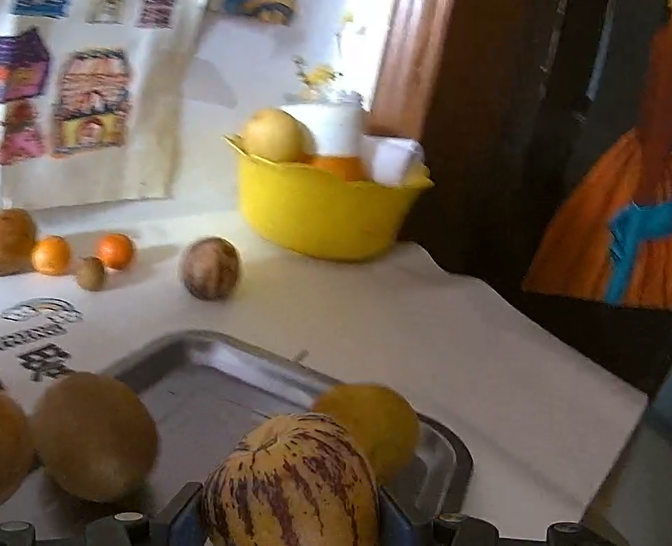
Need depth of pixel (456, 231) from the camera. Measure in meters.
about 0.735 meters
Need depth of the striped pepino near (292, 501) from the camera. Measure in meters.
about 0.111 meters
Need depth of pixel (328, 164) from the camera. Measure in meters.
about 0.487 meters
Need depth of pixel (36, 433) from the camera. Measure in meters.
about 0.193 meters
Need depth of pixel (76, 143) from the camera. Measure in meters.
about 0.432 meters
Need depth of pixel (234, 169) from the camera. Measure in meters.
about 0.589 meters
